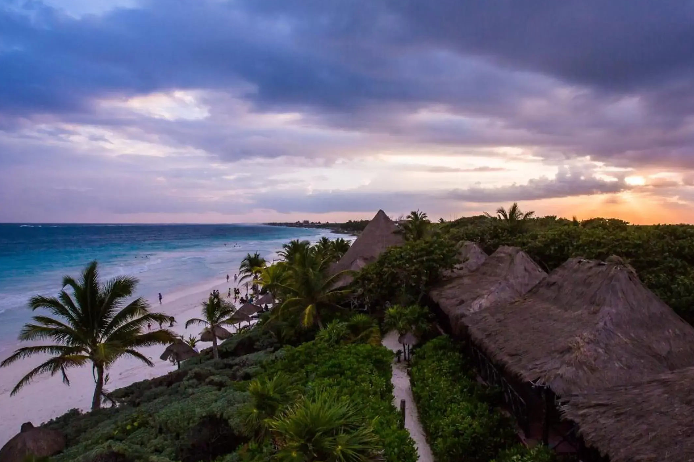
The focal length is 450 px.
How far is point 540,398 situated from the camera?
9.12 m

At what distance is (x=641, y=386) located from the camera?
6502 mm

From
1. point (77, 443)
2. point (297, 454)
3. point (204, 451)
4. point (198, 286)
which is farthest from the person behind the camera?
point (198, 286)

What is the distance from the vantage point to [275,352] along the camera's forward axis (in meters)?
14.9

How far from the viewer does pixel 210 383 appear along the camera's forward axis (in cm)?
1259

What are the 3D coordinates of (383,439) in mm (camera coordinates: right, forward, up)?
(635, 7385, -3444)

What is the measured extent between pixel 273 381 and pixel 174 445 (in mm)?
2226

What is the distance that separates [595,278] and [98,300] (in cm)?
1435

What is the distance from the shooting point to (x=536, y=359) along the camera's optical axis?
8.21 metres

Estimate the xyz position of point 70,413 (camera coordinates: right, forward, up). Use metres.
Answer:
(-8.32, 14.67, -5.60)

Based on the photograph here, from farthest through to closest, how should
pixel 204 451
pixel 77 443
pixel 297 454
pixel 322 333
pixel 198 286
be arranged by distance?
pixel 198 286 > pixel 322 333 > pixel 77 443 > pixel 204 451 > pixel 297 454

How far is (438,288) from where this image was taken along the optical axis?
53.2 ft

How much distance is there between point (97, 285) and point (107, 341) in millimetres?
1809

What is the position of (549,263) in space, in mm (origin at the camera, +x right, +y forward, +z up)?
(8156, 17308, -1333)

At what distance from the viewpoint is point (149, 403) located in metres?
12.4

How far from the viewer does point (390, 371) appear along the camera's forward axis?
11.8 m

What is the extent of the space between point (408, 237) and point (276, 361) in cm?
1099

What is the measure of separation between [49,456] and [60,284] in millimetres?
35280

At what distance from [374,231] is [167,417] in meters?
15.1

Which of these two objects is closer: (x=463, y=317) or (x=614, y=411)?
(x=614, y=411)

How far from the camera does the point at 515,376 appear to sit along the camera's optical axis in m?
8.21

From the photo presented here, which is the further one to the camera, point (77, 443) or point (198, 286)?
point (198, 286)

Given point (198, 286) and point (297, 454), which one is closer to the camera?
point (297, 454)
